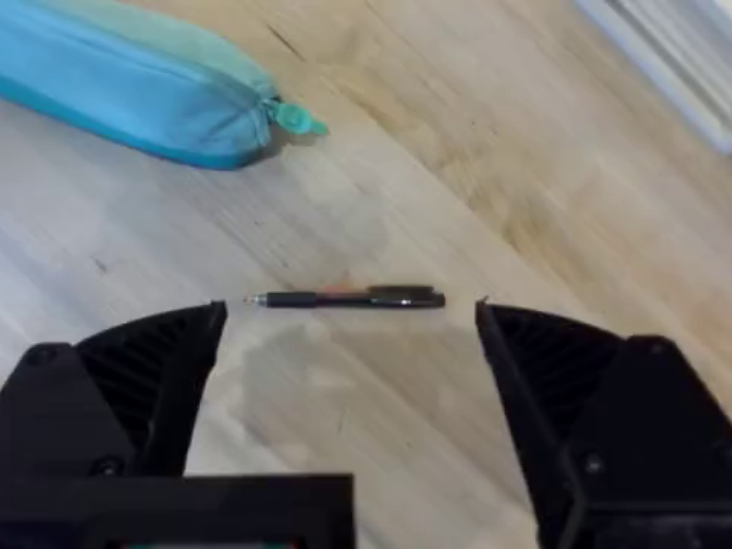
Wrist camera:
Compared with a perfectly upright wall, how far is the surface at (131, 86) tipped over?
25°
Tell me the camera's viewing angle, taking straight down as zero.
7°
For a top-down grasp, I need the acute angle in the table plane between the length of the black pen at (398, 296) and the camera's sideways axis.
0°
